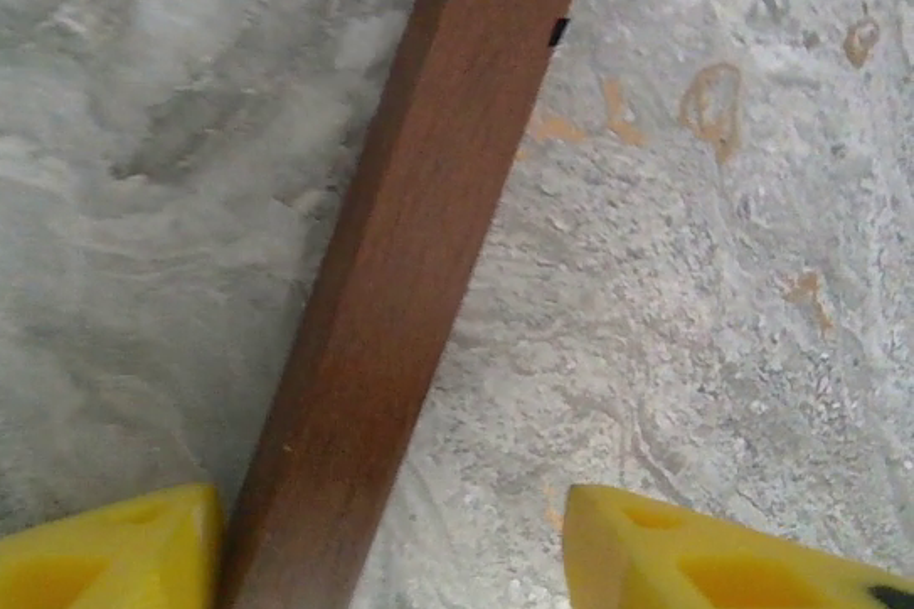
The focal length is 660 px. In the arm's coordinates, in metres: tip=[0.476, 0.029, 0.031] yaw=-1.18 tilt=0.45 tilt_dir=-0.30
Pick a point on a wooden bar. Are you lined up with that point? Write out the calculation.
Wooden bar: pixel (428, 206)
Going straight down, the gripper lands at: (393, 521)
Gap right in the picture: about 0.005 m
Gap up in the picture: about 0.044 m
Picture right, in the arm's axes = (cos(yaw), sin(yaw)) = (cos(-1.18), sin(-1.18)) = (0.381, -0.925)
Picture up, in the arm's axes = (-sin(yaw), cos(yaw)) = (0.925, 0.381)
Move = gap right * picture right + gap up * picture up = 0.005 * (0.381, -0.925) + 0.044 * (0.925, 0.381) = (0.043, 0.012) m
Target = tip + move = (0.476, 0.029) + (0.043, 0.012) = (0.519, 0.041) m
Distance to move = sqrt(0.043^2 + 0.012^2) = 0.045 m
Lined up (within 0.02 m)? 0.045 >= 0.02, so no
